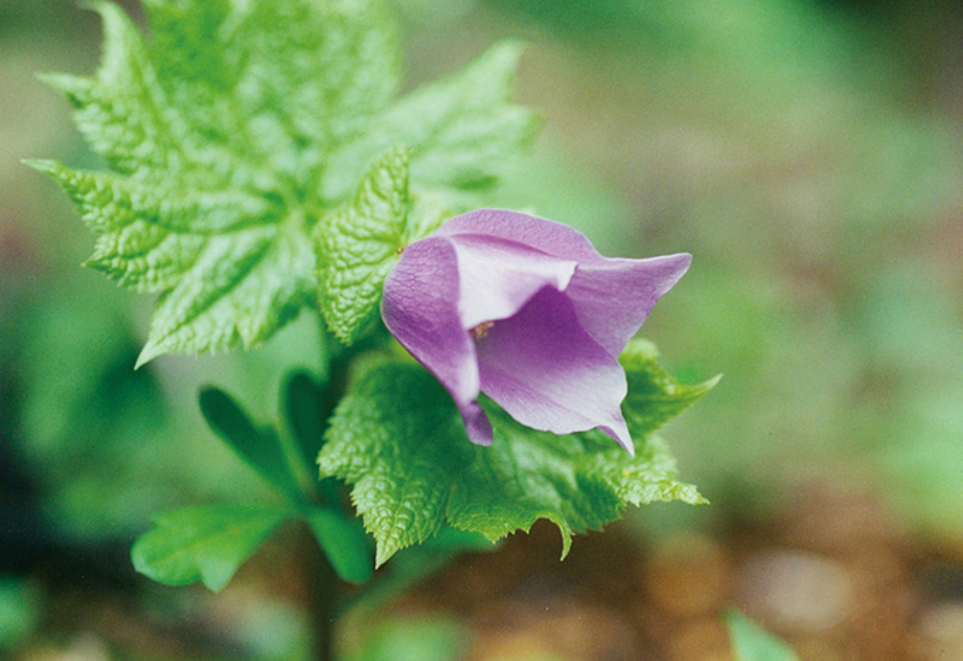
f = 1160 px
[request] The background leaf seen at (204, 542) is how far from the camera? A rough figure will do.
[reply] Close to 10 inches.
[request] The curved purple petal seen at (436, 324) is how far from the camera? A rough figure will do.
[reply] Close to 9 inches.
[request] The green leaf seen at (494, 479) is how far from the camera? A rough figure will do.
[reply] Close to 10 inches.
[request] The purple flower is how far from the camera? A rough figure will do.
[reply] Close to 9 inches.
[request] How wide is the purple flower, for grasping purposes? A rough figure will do.
[reply] roughly 2 inches
[request] width check, the background leaf seen at (204, 542) vs 0.3 inches: is it wider
Write 1 for yes and 0 for no.
[reply] 1
